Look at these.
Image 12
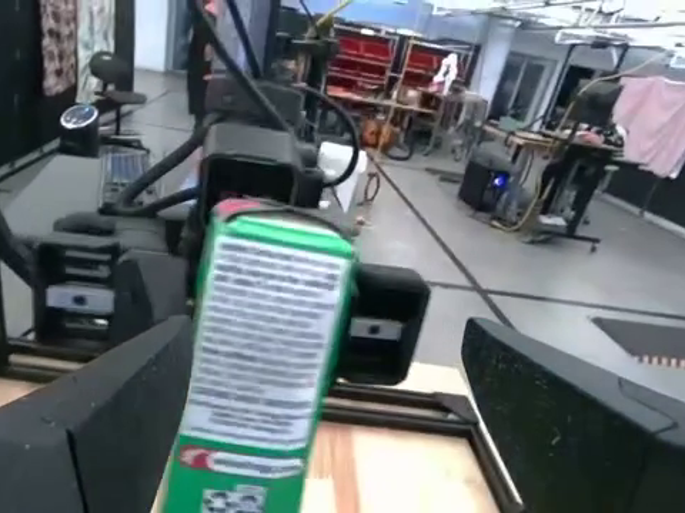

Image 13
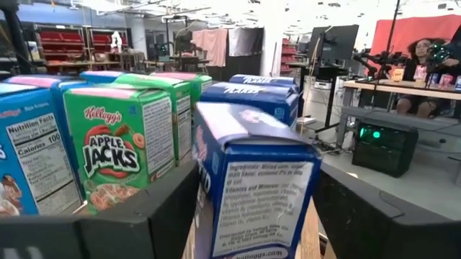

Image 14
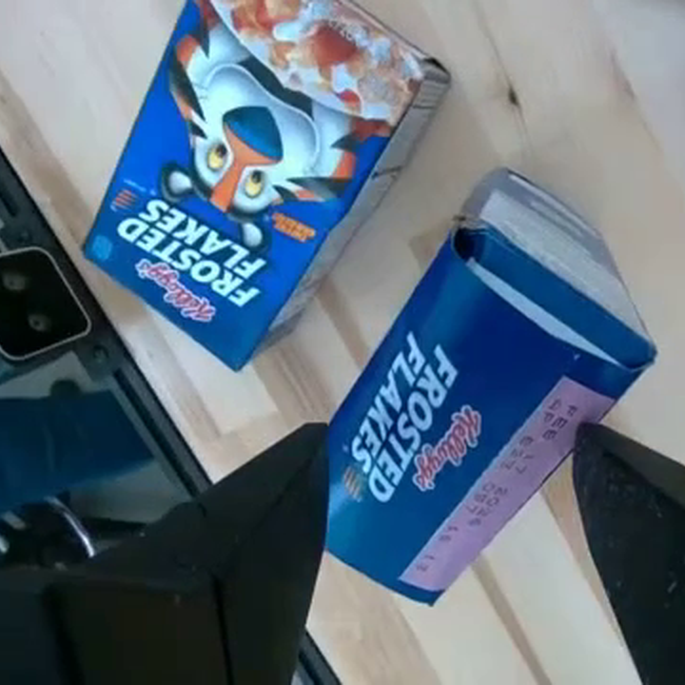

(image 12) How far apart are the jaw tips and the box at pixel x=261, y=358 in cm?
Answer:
2.7
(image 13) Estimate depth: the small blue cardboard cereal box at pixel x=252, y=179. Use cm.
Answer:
8.1
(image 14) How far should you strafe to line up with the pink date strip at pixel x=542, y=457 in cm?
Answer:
1.5 right
